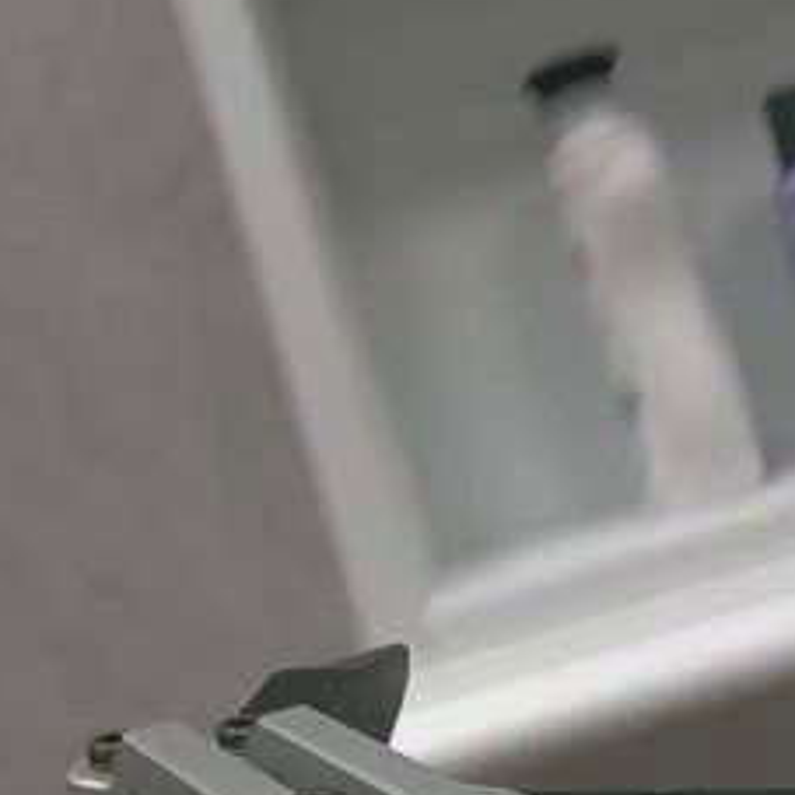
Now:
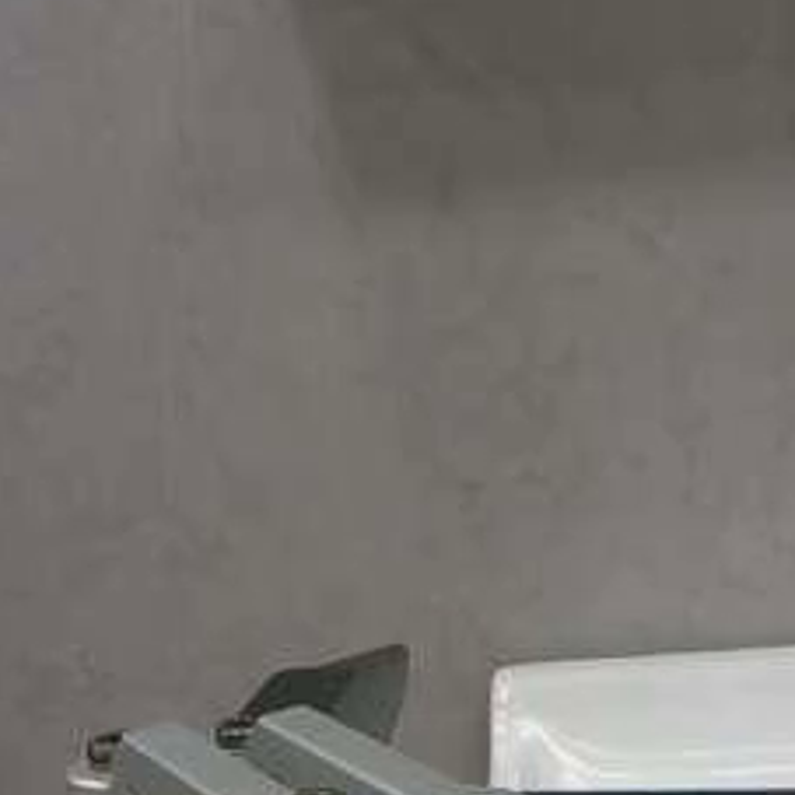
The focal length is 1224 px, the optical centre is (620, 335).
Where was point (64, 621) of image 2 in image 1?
out of view
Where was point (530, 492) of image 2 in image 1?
out of view
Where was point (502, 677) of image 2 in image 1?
out of view
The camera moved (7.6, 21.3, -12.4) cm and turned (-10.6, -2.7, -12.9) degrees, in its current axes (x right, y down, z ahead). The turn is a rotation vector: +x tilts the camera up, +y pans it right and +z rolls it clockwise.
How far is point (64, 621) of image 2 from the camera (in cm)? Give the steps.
In image 1: out of view, so can't triangulate
Estimated depth ≈ 60.9 cm
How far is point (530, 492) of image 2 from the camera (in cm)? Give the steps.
In image 1: out of view, so can't triangulate
Estimated depth ≈ 60.6 cm
